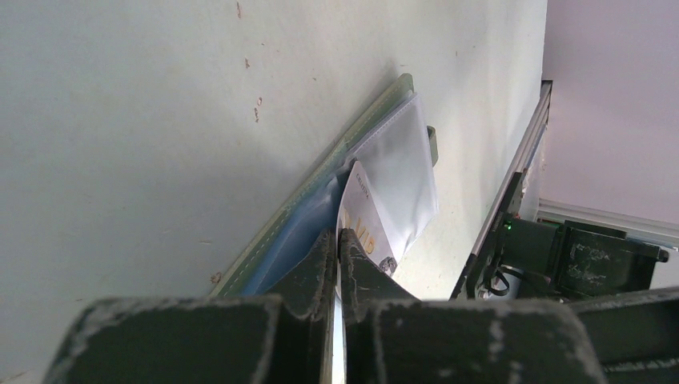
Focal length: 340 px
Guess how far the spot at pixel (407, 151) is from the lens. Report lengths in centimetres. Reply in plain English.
The spot at pixel (407, 151) is at a depth of 18.3 centimetres.
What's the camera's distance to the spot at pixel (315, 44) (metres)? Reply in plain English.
The camera is separated from the spot at pixel (315, 44) by 0.130 metres.
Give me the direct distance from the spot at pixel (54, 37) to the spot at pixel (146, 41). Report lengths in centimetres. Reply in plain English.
The direct distance between the spot at pixel (54, 37) and the spot at pixel (146, 41) works out to 1.8 centimetres.
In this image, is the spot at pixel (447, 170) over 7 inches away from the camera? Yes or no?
Yes
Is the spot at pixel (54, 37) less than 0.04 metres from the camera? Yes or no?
No
